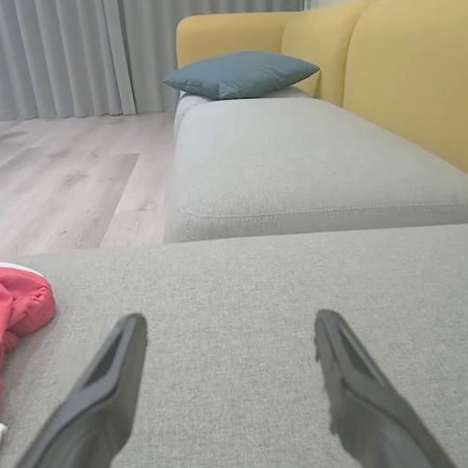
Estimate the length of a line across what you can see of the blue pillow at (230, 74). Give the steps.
Real size ≈ 65.2 cm
Edge pixels: (164, 79), (319, 69)
Apparent size = √((319 - 164)² + (79 - 69)²) = 155 px
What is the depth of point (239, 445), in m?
0.24
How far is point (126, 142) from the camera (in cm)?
265.1
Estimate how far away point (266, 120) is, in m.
1.13
